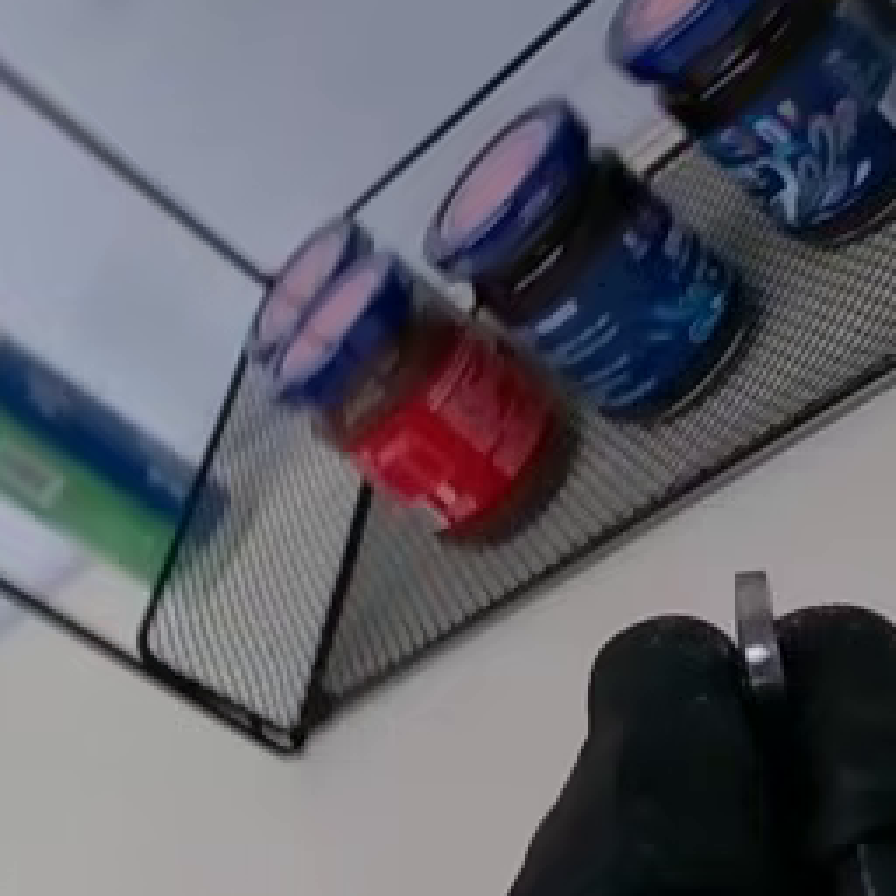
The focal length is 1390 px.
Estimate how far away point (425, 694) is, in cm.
41.6
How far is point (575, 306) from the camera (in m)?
0.37
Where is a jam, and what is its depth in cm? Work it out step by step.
Location: (439, 414)
Edges: (306, 313), (544, 497)
Apparent size = sqrt((544 - 306)**2 + (497 - 313)**2) = 301 px
Physical size ~ 9.1 cm
Depth = focal length * physical size / apparent size = 1390 * 9.1 / 301 = 42.0 cm
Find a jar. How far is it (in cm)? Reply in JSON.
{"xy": [789, 89], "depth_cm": 34.9}
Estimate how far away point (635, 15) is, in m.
0.37
